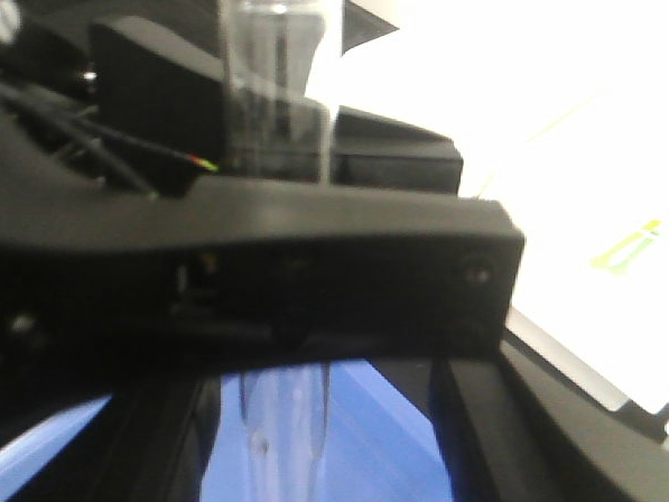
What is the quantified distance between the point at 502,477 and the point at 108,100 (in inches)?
4.72

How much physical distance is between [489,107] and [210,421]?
20.42 inches

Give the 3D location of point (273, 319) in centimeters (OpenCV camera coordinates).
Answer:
(-0.8, 0.9, 6.9)

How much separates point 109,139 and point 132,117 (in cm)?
2.4

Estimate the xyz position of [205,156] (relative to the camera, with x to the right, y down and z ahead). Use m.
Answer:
(-0.032, -0.023, 0.135)

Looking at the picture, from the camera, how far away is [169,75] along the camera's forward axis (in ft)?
0.430

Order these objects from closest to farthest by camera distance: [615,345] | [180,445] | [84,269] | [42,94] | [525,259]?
1. [84,269]
2. [180,445]
3. [42,94]
4. [615,345]
5. [525,259]

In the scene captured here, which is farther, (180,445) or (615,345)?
(615,345)

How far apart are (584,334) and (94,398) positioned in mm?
380

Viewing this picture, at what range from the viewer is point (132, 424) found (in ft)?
0.275

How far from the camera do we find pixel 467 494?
8.6 centimetres

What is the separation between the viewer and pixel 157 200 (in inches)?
2.61

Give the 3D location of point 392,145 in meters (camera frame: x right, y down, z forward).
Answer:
(0.014, -0.025, 0.130)

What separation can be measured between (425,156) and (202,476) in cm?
8.0

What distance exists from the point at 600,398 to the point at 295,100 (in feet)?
1.068

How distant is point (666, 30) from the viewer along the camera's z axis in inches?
18.51

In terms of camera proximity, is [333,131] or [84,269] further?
[333,131]

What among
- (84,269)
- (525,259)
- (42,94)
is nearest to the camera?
(84,269)

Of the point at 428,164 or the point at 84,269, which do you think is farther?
the point at 428,164

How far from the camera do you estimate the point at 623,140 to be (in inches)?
18.42

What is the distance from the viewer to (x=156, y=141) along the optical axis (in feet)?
0.457

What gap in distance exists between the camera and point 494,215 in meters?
0.070

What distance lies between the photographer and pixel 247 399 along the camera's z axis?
4.61 inches
